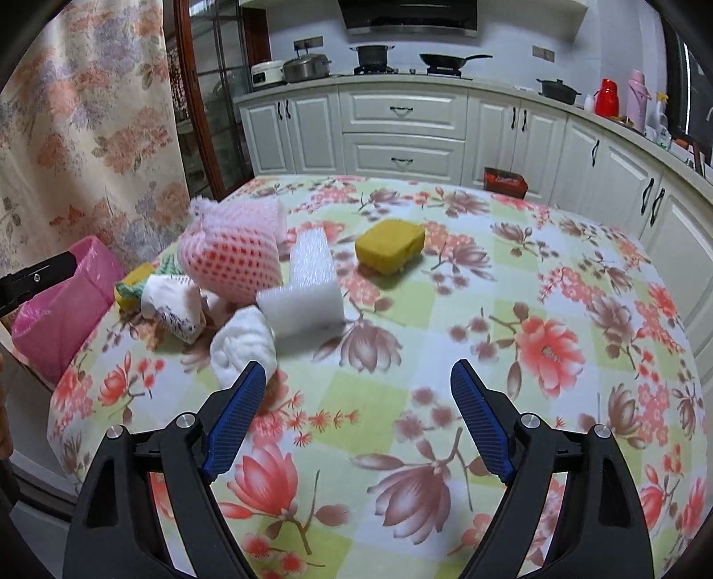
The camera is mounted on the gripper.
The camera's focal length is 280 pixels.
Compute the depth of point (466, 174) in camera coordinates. 143.1 centimetres.
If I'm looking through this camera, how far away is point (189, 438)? 6.1 centimetres.
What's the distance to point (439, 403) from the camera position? 17.7 centimetres.
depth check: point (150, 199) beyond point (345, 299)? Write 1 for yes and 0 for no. 1
